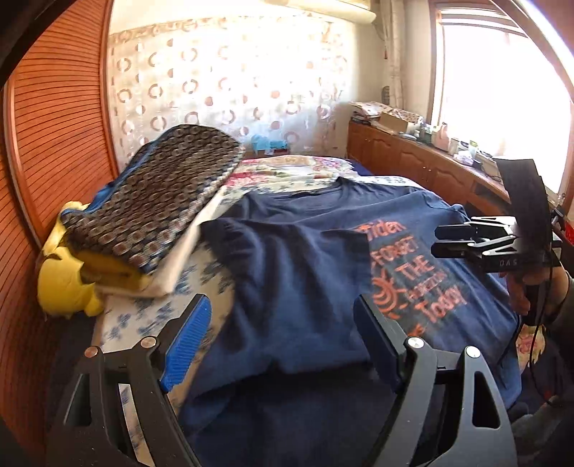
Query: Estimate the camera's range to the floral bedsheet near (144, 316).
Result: 18.9 centimetres.
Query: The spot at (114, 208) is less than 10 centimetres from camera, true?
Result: No.
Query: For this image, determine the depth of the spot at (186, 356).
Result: 7.9 centimetres.
